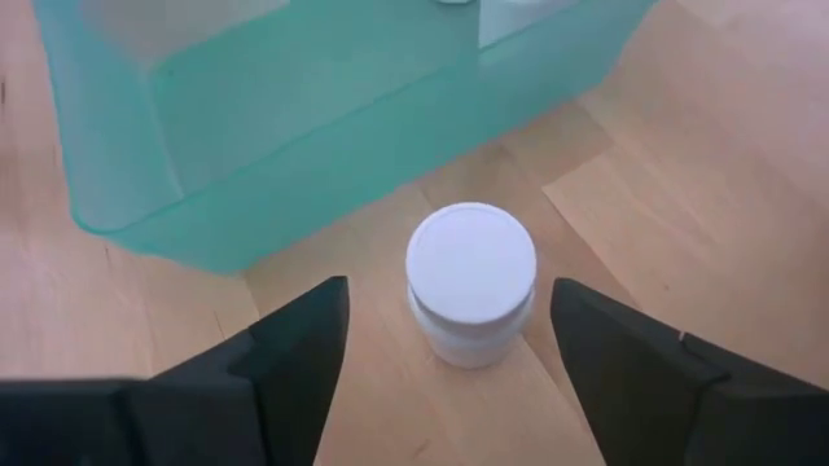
Determine whether the round cap at [470, 256] is within 3 cm of the end-effector fingertips. yes
